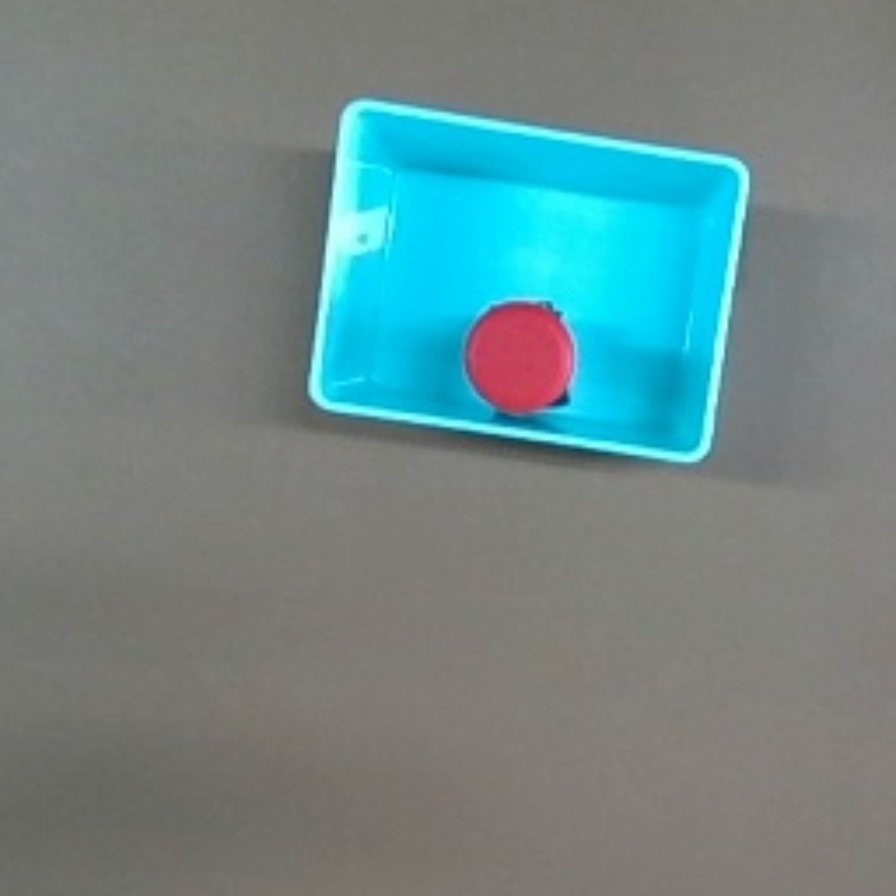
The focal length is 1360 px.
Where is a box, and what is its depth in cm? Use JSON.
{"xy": [680, 292], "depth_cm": 54.5}
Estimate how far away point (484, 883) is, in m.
0.57
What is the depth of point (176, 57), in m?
0.53
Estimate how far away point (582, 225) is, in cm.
54.1
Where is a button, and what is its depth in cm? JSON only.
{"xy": [519, 358], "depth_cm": 46.7}
